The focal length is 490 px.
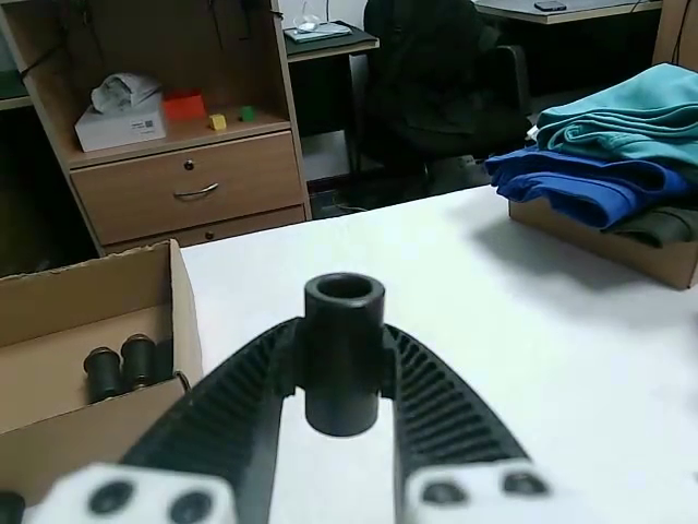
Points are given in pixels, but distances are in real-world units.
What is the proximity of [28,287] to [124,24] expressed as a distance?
956 mm

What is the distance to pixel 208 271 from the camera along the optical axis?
0.399 metres

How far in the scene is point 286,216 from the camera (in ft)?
3.670

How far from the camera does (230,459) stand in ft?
0.275

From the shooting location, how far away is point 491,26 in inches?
58.23

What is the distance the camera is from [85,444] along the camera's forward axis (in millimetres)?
232

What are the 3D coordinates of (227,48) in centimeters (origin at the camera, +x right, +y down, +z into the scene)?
(-27.2, -48.2, 114.8)

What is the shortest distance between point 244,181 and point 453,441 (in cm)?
101.1

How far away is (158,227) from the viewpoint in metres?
1.068

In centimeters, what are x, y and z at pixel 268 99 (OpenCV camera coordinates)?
(-18.2, -37.5, 118.2)

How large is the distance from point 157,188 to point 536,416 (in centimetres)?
93.9

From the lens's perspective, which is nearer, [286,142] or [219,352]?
[219,352]

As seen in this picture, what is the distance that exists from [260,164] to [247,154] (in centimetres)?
3.4

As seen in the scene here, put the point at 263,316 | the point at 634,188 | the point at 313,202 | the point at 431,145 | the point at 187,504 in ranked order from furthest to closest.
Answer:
the point at 313,202, the point at 431,145, the point at 263,316, the point at 634,188, the point at 187,504

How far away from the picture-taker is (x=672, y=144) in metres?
0.294

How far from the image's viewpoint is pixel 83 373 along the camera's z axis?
1.027 ft

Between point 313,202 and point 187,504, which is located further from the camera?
point 313,202

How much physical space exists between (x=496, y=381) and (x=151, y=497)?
0.229 metres

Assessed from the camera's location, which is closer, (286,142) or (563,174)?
(563,174)

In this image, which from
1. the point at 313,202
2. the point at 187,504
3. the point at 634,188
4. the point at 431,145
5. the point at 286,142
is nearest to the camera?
the point at 187,504

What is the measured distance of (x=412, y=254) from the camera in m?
0.383

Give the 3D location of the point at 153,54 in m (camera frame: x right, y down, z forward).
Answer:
(-0.436, -0.461, 1.128)

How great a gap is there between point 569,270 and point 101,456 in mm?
305
